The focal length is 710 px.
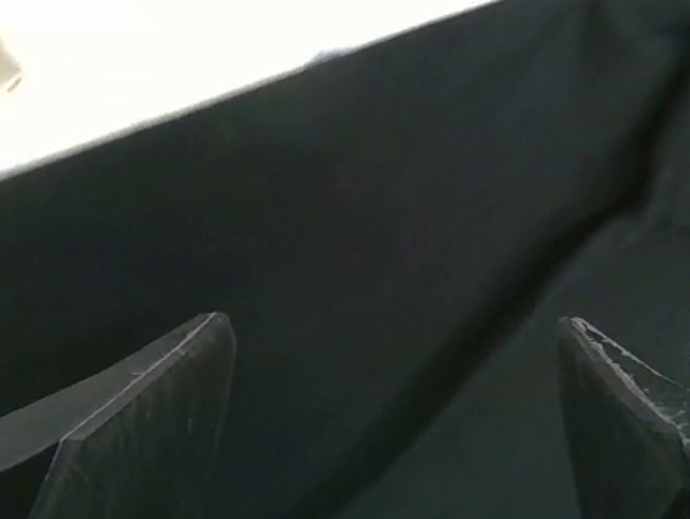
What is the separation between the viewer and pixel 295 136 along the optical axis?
21.1 cm

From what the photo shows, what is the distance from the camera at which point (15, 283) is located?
18.3 cm

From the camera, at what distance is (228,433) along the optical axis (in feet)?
0.69

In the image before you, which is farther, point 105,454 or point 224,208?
point 224,208

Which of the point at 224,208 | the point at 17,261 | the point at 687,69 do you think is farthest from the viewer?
the point at 687,69

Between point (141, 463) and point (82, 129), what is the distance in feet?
0.36

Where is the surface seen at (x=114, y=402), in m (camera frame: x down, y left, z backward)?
(0.019, 0.031, -0.101)

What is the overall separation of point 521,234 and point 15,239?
0.529ft

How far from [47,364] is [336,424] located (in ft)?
0.28

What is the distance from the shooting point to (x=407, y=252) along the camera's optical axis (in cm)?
23.2

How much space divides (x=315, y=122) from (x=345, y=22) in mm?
35

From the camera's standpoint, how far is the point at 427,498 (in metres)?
0.24

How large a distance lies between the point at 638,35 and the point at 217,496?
0.22 meters

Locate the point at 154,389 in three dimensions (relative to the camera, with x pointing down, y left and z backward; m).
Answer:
(0.019, 0.028, -0.110)

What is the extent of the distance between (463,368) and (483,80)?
0.330 ft

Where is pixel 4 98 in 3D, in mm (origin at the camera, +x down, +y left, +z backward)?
(-39, 82, -179)

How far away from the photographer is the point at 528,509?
10.53 inches

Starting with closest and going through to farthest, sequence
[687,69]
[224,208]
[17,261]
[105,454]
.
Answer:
[105,454] < [17,261] < [224,208] < [687,69]

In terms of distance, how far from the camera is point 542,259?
258 mm

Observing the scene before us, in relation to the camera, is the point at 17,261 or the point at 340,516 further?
the point at 340,516

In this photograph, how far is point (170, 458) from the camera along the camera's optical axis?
0.12 meters

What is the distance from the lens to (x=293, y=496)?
0.22 metres
